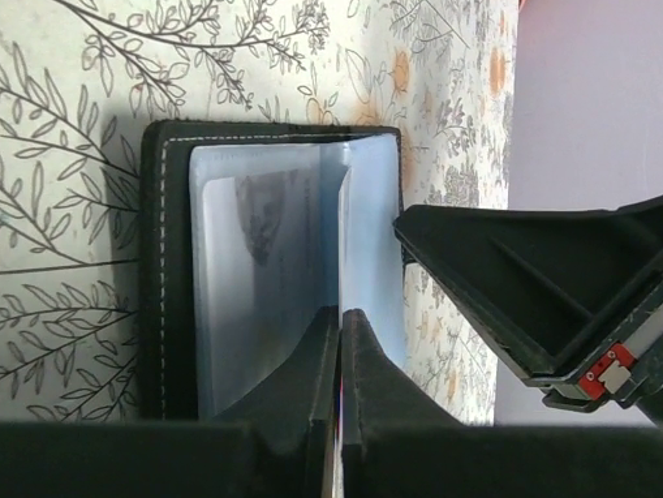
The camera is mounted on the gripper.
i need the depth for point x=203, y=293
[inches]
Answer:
Roughly 5 inches
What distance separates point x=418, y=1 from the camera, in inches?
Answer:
Roughly 10 inches
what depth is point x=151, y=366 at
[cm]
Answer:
Roughly 11 centimetres
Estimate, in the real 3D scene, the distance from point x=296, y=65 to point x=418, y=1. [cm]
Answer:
Roughly 13 centimetres
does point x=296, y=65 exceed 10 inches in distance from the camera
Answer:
No
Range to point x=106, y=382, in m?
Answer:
Roughly 0.11 metres
